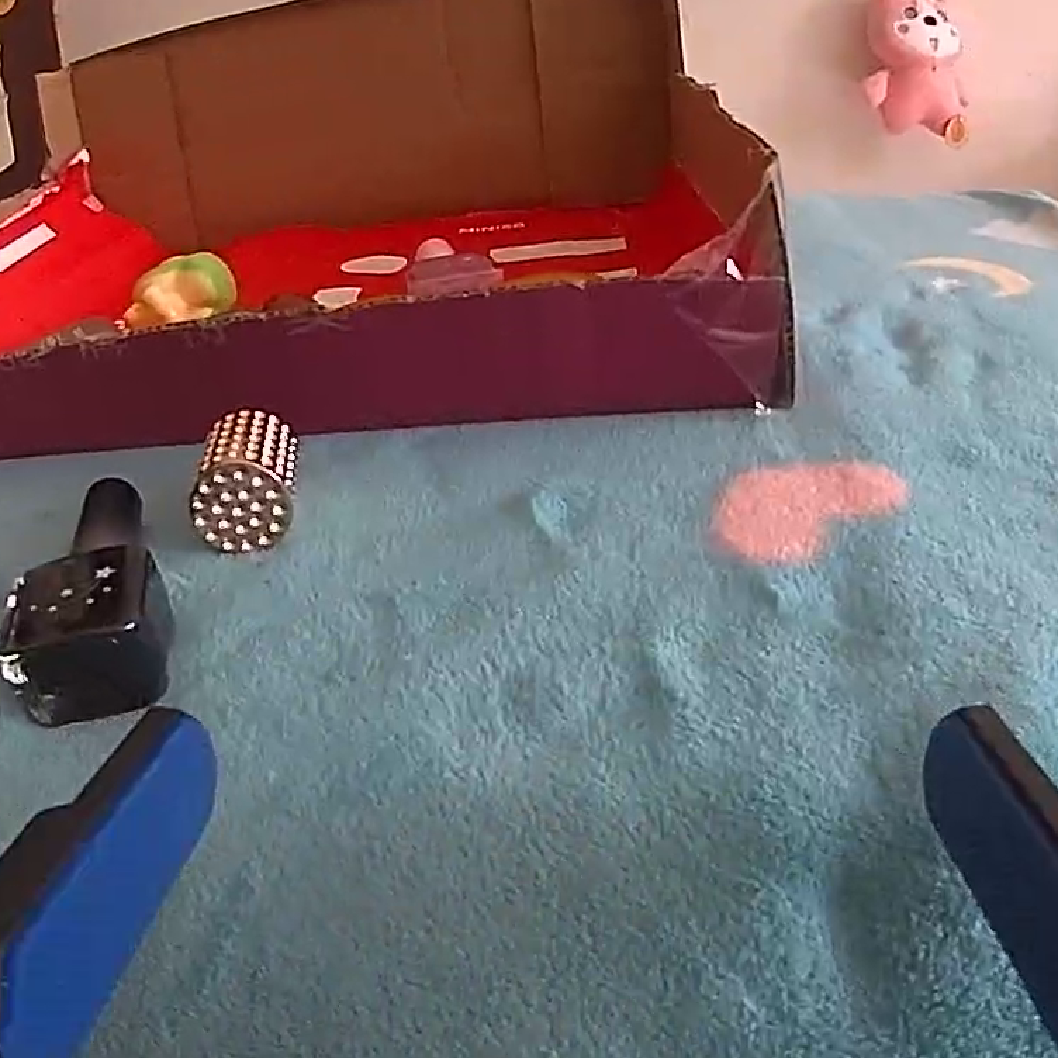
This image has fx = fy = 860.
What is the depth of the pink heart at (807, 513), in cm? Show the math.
Real span ≈ 4.2 cm
Edges: (714, 513), (892, 513)
Span in the image = 892 − 714 = 178 px
Distance = focal length × real span / span in the image = 860 × 4.2 / 178 = 20.3 cm
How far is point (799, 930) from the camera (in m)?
0.10
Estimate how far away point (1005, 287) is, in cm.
33.1
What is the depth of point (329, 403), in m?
0.24
